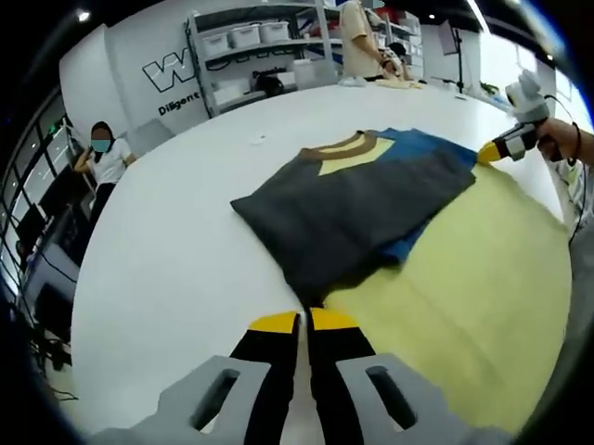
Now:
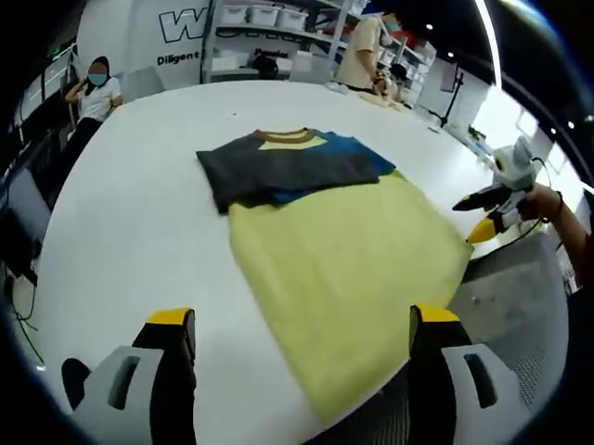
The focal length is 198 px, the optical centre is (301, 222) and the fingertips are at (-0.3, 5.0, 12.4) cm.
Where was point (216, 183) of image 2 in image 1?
[286, 252]
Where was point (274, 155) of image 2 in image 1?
[346, 178]
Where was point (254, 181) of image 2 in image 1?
[345, 233]
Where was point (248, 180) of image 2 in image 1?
[330, 230]
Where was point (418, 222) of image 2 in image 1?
[526, 220]
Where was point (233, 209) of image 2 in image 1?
[334, 299]
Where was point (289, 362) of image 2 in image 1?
out of view
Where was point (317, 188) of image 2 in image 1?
[430, 216]
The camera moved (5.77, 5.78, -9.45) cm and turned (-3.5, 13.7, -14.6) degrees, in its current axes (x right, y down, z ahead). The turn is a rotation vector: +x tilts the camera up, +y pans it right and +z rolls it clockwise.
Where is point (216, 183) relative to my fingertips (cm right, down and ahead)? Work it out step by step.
Match in image 1: (286, 252)
Lens distortion: too large to triangulate
Depth ≈ 24.2 cm
Right of the camera ≈ -11.3 cm
Down from the camera ≈ -5.2 cm
From the fingertips = (right, down, depth) - fingertips = (-11.3, -5.2, 24.2) - (-0.3, 5.0, 12.4) = (-11.0, -10.2, 11.8) cm
If I closed now, would that point be between the fingertips? no
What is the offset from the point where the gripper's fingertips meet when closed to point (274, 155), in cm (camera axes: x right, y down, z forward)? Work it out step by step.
Match in image 1: (346, 178)
Lens distortion: too large to triangulate
Depth ≈ 31.1 cm
Right of the camera ≈ -4.6 cm
Down from the camera ≈ -11.1 cm
From the fingertips = (right, down, depth) - fingertips = (-4.6, -11.1, 31.1) - (-0.3, 5.0, 12.4) = (-4.3, -16.1, 18.7) cm
If I closed now, would that point be between the fingertips? no
